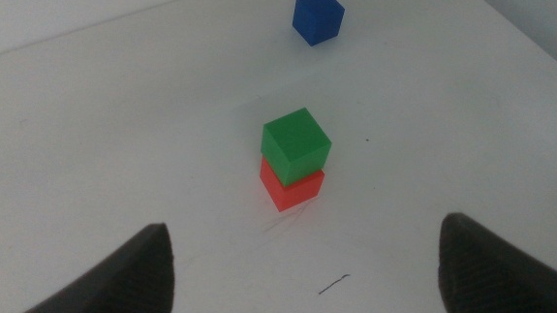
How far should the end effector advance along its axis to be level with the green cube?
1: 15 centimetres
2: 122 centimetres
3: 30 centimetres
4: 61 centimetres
3
